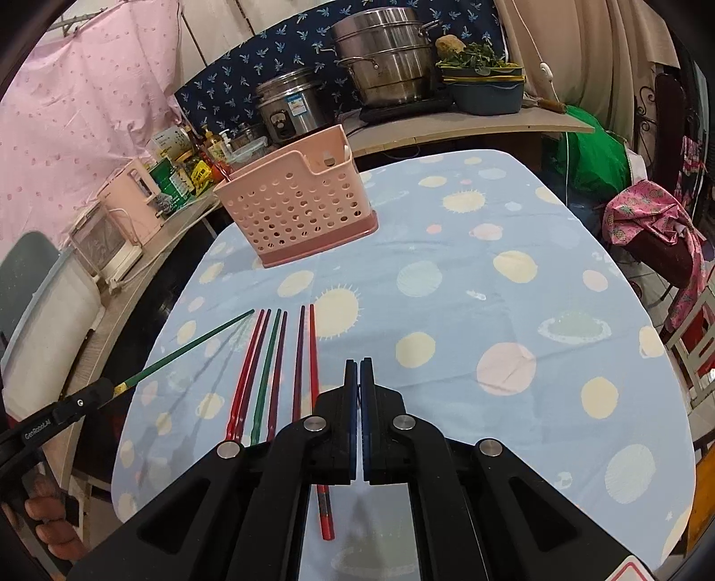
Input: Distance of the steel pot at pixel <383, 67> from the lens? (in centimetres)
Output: 55.0 centimeters
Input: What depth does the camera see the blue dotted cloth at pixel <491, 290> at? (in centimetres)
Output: 24.1 centimeters
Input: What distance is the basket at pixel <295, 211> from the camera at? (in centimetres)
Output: 33.9 centimeters
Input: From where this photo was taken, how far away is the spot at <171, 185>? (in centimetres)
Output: 71.9 centimeters
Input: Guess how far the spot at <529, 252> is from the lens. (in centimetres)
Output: 25.4 centimeters
